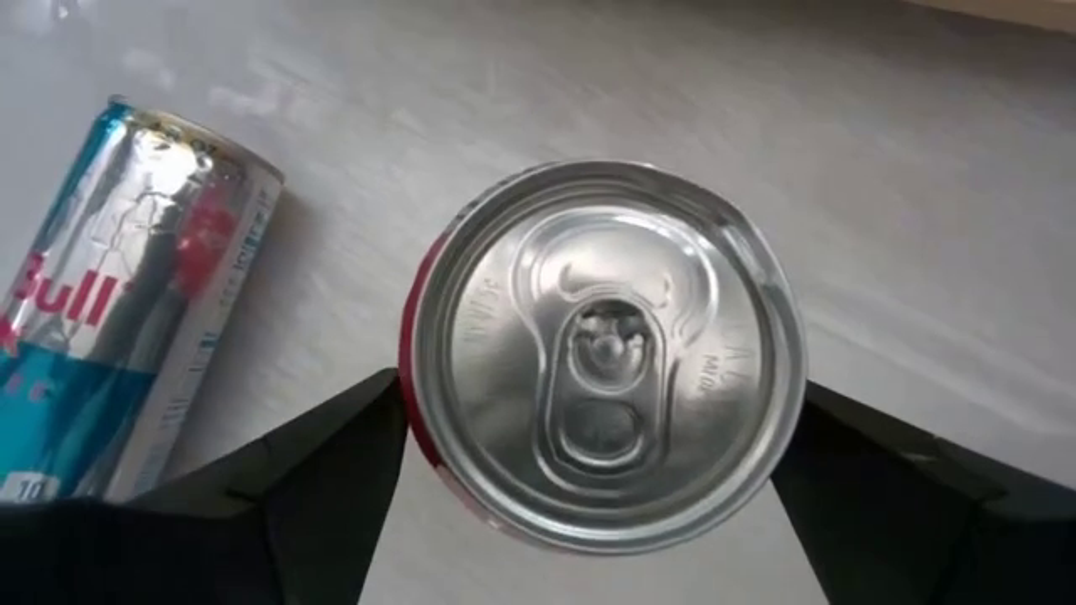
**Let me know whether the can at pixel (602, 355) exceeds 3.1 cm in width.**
yes

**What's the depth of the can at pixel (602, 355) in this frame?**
about 78 mm

